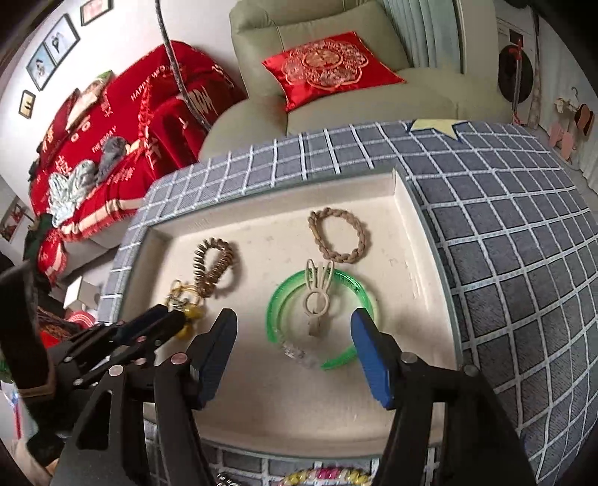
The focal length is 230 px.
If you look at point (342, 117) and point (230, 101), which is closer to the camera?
point (342, 117)

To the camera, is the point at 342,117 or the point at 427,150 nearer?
the point at 427,150

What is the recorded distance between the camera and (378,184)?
0.193 metres

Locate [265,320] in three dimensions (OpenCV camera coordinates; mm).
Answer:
(-21, 51, 174)

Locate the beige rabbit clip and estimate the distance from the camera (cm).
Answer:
[317,295], 17.1 cm

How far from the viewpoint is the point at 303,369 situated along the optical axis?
0.146 m

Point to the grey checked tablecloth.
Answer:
(523, 261)

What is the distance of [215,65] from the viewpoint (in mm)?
937

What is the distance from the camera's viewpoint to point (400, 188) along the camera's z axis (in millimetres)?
178

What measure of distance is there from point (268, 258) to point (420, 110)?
21.85 inches

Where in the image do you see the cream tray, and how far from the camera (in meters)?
(405, 239), 0.176 meters

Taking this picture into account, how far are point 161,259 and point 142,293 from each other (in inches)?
1.97

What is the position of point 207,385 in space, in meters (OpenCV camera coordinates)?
(-0.030, 0.047, 0.069)

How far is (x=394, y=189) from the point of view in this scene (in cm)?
19.3

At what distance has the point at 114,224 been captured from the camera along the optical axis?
92.5 cm

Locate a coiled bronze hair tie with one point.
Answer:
(215, 267)

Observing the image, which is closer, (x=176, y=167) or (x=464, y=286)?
(x=464, y=286)

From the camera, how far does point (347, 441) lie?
0.111m

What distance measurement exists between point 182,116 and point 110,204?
1.885 feet

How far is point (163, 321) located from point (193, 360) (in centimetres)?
10.8

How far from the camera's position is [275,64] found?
0.665 m

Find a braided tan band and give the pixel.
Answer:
(338,235)
